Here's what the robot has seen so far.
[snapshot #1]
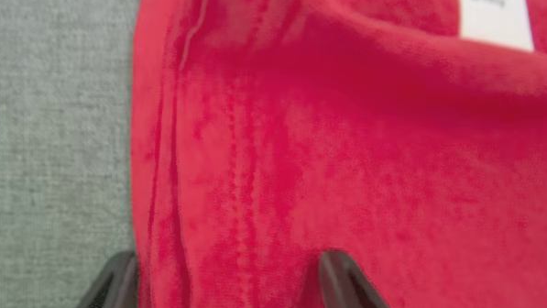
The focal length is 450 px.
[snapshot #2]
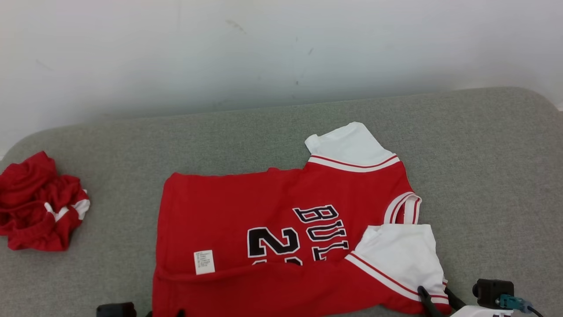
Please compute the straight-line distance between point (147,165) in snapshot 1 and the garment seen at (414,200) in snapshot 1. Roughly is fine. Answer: I get 7 centimetres.
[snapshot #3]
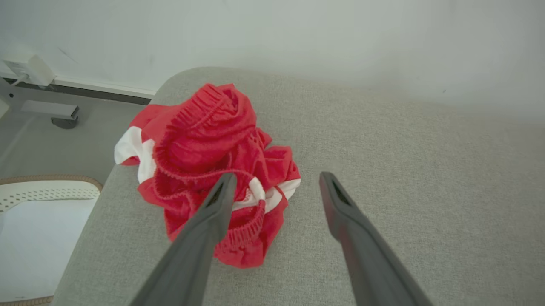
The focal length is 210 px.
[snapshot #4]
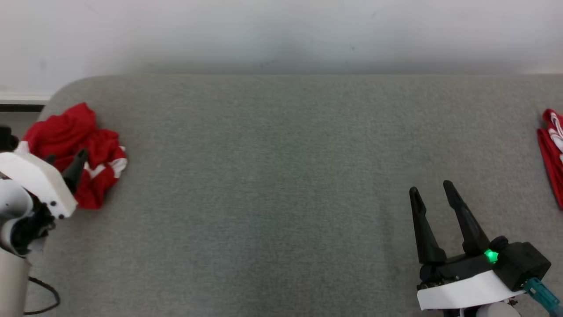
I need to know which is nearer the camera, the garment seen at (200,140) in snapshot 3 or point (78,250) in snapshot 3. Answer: The garment seen at (200,140) in snapshot 3 sits closer.
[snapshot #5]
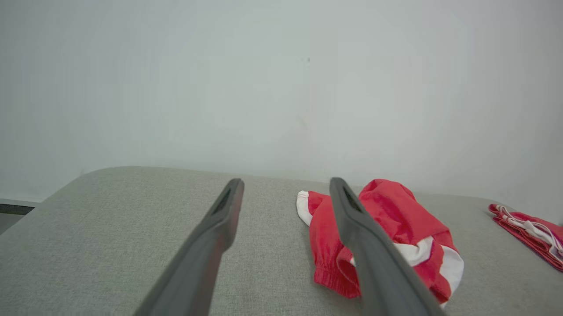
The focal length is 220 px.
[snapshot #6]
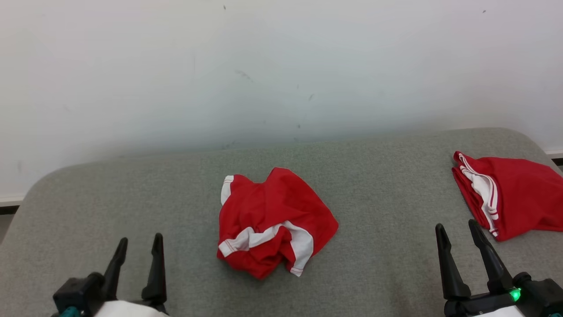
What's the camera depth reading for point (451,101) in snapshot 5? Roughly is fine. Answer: Point (451,101) in snapshot 5 sits about 64 centimetres away.
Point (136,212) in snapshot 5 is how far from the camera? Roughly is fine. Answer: Looks like 31 centimetres.
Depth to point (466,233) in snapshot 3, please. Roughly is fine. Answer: 21 centimetres or so.
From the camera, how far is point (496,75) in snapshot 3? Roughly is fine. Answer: Maybe 45 centimetres.
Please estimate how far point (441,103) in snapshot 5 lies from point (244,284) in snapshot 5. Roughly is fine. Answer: My estimate is 73 centimetres.
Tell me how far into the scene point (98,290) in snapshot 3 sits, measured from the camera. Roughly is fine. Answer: That's 17 centimetres.
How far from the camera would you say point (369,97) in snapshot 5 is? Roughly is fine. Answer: I'd say 61 centimetres.
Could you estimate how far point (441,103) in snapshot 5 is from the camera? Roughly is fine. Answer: That's 64 centimetres.
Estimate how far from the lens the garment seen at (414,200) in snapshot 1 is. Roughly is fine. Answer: 12 centimetres, roughly.
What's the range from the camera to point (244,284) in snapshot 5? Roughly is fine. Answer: 23 centimetres from the camera.
